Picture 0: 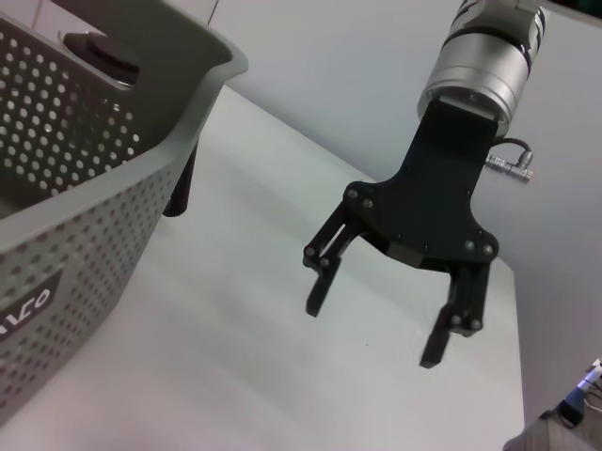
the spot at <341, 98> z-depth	0.868 metres.
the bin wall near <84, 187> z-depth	0.208 metres.
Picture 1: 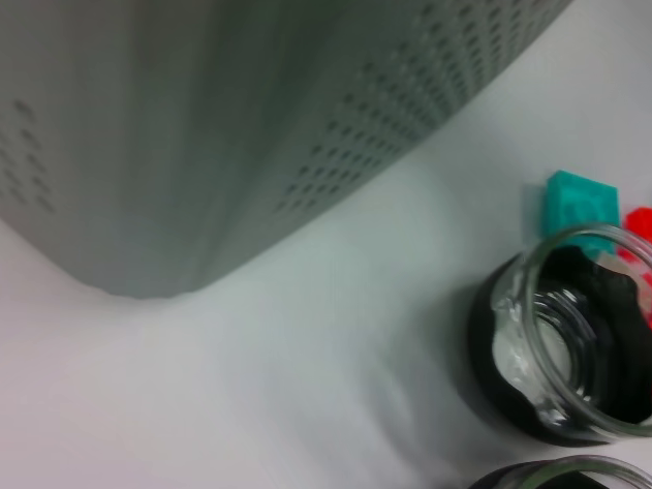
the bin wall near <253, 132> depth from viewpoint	0.122 metres.
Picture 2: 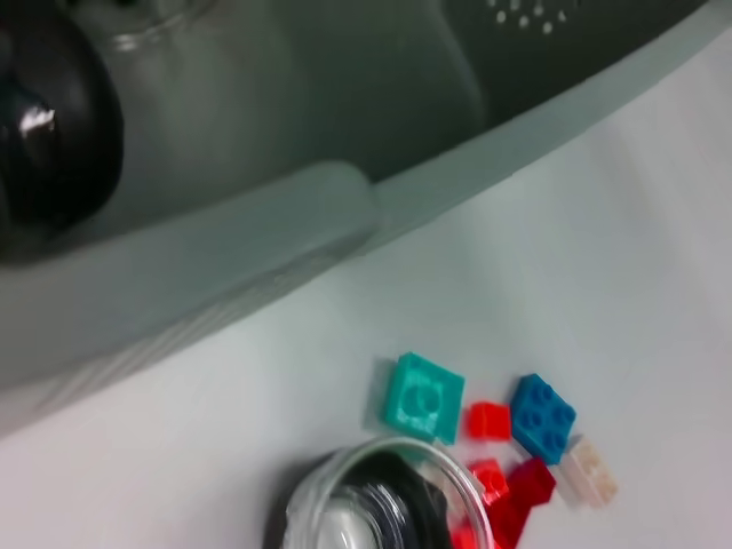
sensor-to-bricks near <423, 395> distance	0.301 metres.
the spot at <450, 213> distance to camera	0.358 metres.
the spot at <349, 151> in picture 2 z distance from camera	0.330 metres.
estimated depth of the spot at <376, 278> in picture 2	0.321 metres.
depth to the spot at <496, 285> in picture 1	0.229 metres.
